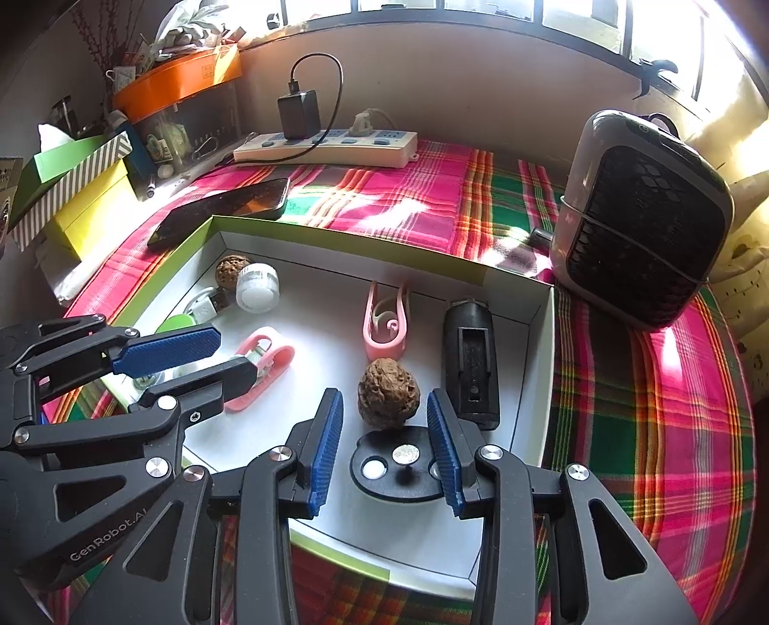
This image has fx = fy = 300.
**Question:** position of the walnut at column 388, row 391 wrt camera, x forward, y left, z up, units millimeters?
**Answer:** 114, -2, -27

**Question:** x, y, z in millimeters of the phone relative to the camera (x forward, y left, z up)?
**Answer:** 248, 113, 115

